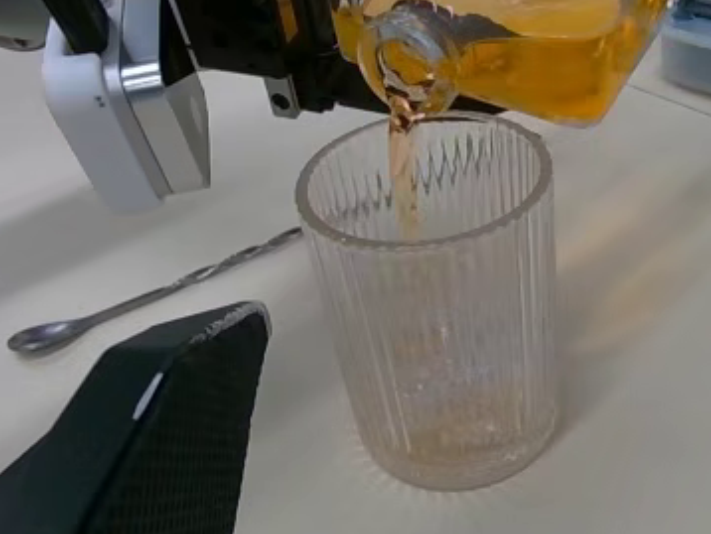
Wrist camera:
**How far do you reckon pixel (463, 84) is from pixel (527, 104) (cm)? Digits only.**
2

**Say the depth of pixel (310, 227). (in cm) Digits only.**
19

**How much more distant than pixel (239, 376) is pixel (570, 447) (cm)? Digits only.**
14

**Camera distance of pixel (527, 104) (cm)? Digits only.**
20

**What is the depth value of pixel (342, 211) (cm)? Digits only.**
21

